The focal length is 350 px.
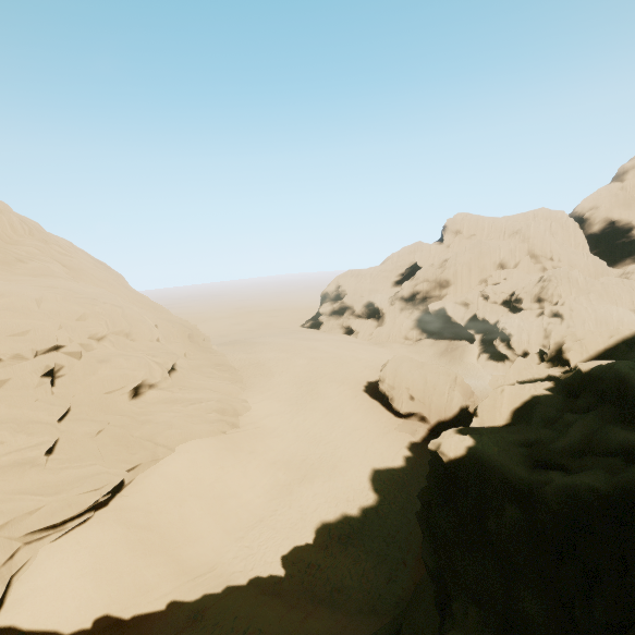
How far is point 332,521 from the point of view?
21.3m

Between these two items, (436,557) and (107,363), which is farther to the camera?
(107,363)

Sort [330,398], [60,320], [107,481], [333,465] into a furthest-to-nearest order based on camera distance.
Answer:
1. [330,398]
2. [333,465]
3. [60,320]
4. [107,481]

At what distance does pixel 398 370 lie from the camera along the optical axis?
35638 mm

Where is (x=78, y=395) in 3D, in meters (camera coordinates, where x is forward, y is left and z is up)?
(19.14, 13.16, -4.38)

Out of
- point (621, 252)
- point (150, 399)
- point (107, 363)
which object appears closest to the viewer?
point (107, 363)

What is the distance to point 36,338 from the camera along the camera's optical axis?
1712cm

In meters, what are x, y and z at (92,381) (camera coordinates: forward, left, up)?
(19.77, 12.83, -3.72)

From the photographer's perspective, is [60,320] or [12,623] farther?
[60,320]

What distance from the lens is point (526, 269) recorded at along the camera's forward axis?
224 ft

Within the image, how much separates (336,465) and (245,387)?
43.8 feet

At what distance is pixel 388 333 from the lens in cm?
7164

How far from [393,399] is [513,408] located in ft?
76.2

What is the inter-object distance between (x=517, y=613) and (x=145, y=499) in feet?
57.2

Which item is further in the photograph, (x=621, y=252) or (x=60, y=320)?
(x=621, y=252)

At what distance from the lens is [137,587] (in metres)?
14.6

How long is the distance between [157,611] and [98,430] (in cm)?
894

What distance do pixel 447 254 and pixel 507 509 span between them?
77399 millimetres

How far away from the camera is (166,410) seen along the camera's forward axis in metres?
23.5

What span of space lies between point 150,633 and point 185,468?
841 centimetres

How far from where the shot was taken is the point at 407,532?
20233 millimetres

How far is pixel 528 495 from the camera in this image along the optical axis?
8.77 meters

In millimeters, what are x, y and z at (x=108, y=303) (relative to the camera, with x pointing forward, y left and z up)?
(23498, 14075, 888)
